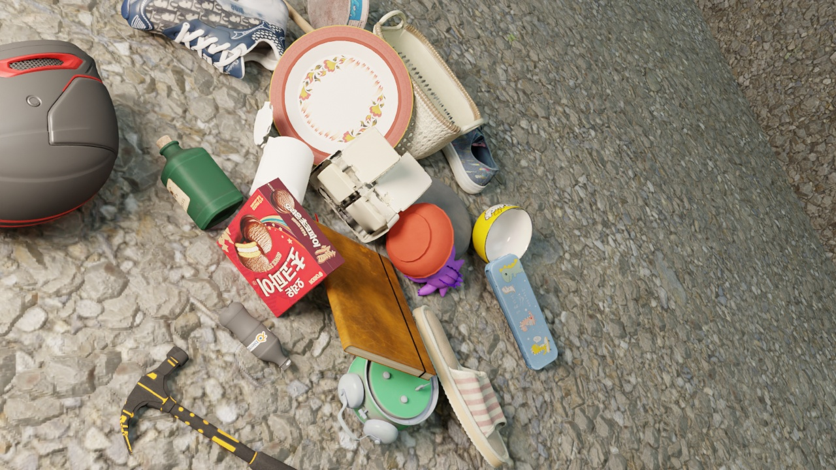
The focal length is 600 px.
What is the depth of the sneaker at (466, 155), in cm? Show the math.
Opposite edges: (457, 137), (482, 190)
Real size across the line of sight ≈ 11.6 cm
Size in the image = √((482 - 457)² + (190 - 137)²) = 59 px
Depth = focal length × real size / size in the image = 600 × 11.6 / 59 = 118.0 cm
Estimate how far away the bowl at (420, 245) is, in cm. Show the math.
Opposite edges: (419, 203), (419, 278)
Real size across the line of sight ≈ 11.7 cm
Size in the image = 278 - 203 = 75 px
Depth = focal length × real size / size in the image = 600 × 11.7 / 75 = 93.6 cm
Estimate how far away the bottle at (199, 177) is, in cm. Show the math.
Opposite edges: (160, 138), (226, 218)
Real size across the line of sight ≈ 14.0 cm
Size in the image = √((226 - 160)² + (218 - 138)²) = 104 px
Depth = focal length × real size / size in the image = 600 × 14.0 / 104 = 80.8 cm
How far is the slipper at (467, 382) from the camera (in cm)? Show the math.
Opposite edges: (426, 305), (505, 463)
Real size across the line of sight ≈ 26.8 cm
Size in the image = √((505 - 426)² + (463 - 305)²) = 177 px
Depth = focal length × real size / size in the image = 600 × 26.8 / 177 = 90.8 cm
